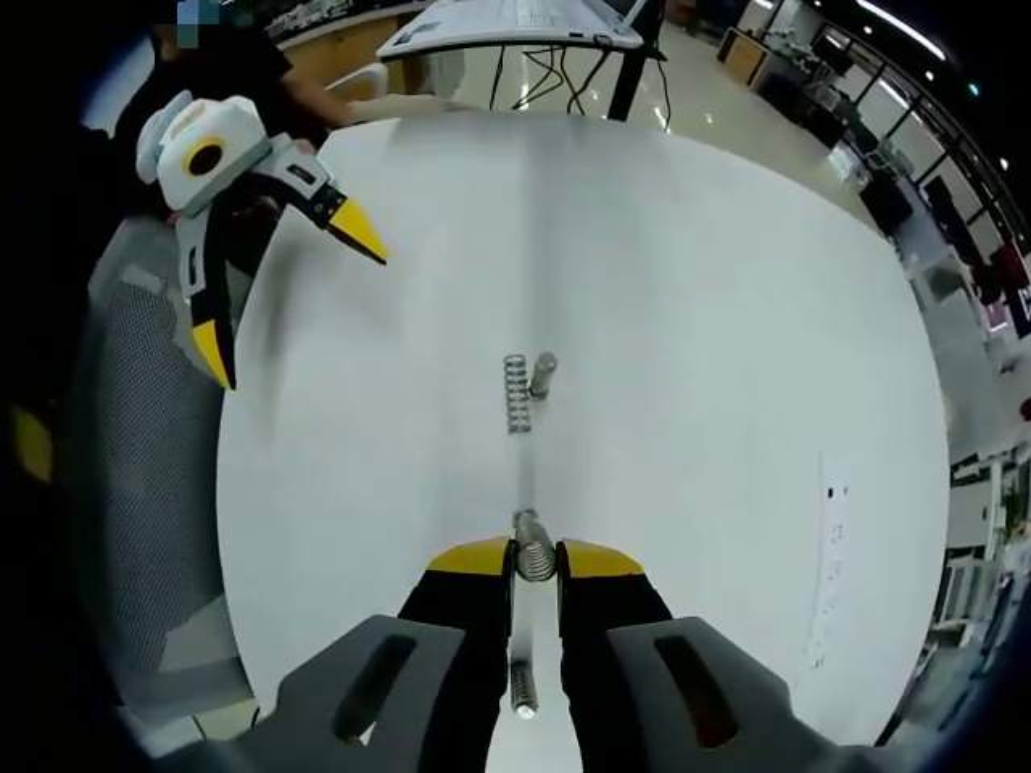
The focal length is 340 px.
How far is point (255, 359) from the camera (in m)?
0.23
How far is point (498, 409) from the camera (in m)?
0.24
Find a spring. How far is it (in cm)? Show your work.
Location: (517, 401)
Edge pixels: (513, 354), (519, 431)
Span in pixels = sqrt((519 - 513)^2 + (431 - 354)^2) = 77 px
Physical span ≈ 5.5 cm
Distance = focal length * physical span / span in pixels = 340 * 5.5 / 77 = 24.3 cm
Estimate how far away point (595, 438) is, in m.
0.23
